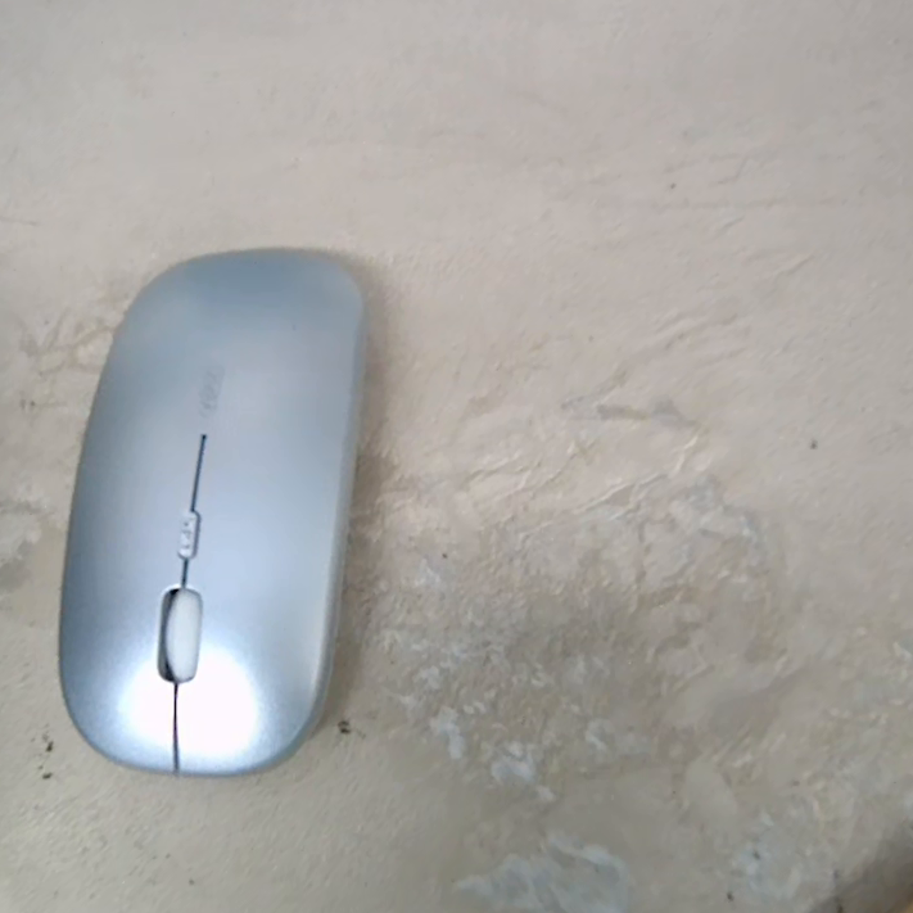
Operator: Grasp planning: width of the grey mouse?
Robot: Around 0.056m across.
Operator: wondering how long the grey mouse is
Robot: That's around 0.106m.
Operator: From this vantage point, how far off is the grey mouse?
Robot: Roughly 0.168m from the viewpoint.
